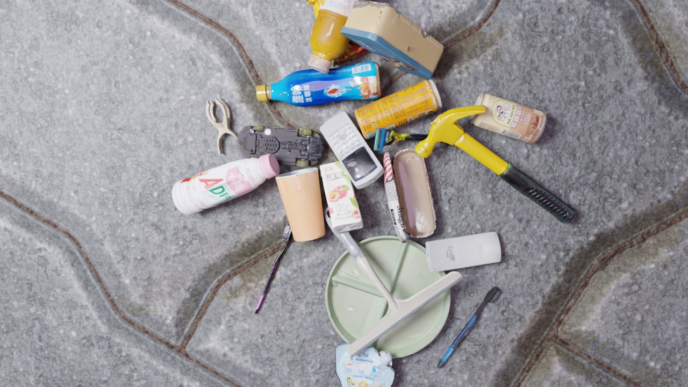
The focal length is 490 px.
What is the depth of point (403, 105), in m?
0.837
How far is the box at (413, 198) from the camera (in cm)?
86.5
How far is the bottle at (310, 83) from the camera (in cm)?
87.0
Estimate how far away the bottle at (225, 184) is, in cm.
88.1
